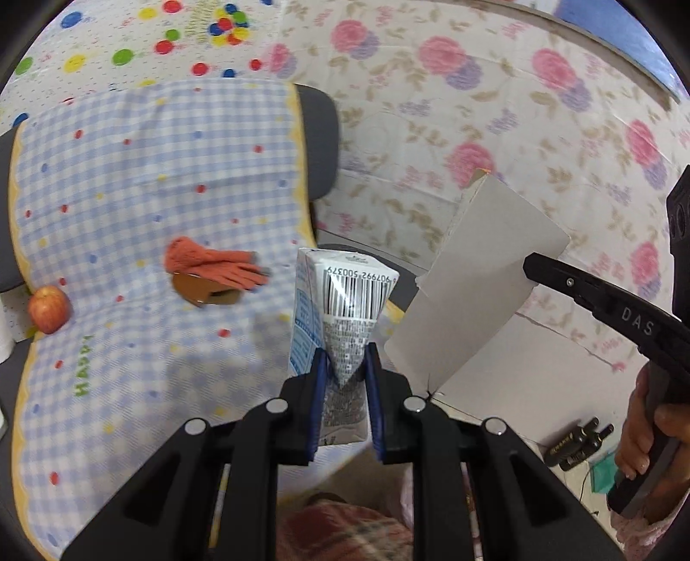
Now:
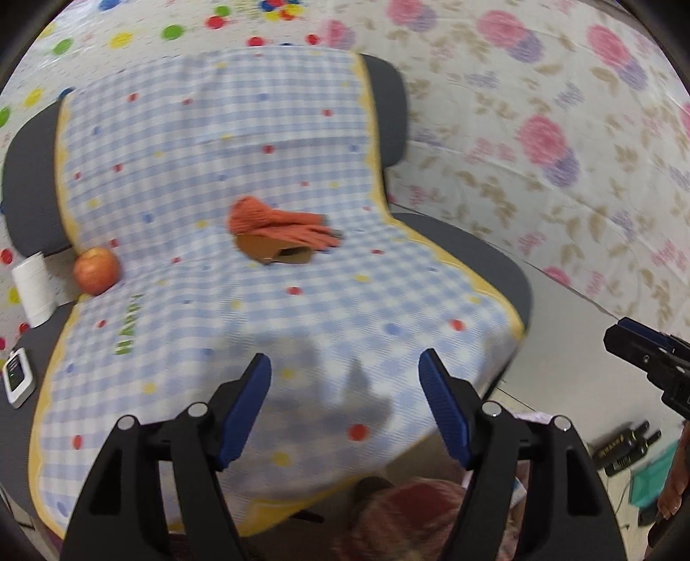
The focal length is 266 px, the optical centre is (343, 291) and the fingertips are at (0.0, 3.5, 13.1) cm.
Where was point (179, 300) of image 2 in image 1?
[125, 343]
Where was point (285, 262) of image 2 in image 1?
[216, 303]
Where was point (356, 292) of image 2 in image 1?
[279, 332]
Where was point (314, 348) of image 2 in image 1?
[242, 388]
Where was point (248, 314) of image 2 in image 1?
[184, 357]
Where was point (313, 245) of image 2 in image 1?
[241, 284]
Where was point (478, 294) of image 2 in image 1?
[395, 326]
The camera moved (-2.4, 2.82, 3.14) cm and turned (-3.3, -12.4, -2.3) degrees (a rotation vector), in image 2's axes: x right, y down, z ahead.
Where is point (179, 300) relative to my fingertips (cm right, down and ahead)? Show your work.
In image 1: (125, 343)
Lens distortion: too large to triangulate
Estimated depth ~ 25.8 cm
Right of the camera ~ -18.5 cm
Down from the camera ~ 1.0 cm
From the fingertips = (right, down, depth) - fingertips = (-18.5, 1.0, 25.8) - (0.0, 3.5, 13.1) = (-18.5, -2.5, 12.7) cm
Between the fingers? no
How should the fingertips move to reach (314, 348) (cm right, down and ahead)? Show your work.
In image 1: (242, 388)
Lens distortion: too large to triangulate
Estimated depth ~ 22.1 cm
Right of the camera = (x - centre x) * depth / focal length = (314 - 343) * 22.1 / 266 = -2.4 cm
Down from the camera = (y - centre y) * depth / focal length = (348 - 291) * 22.1 / 266 = 4.7 cm
From the fingertips = (right, down, depth) - fingertips = (-2.4, 4.7, 22.1) - (0.0, 3.5, 13.1) = (-2.4, 1.2, 9.0) cm
Between the fingers? no
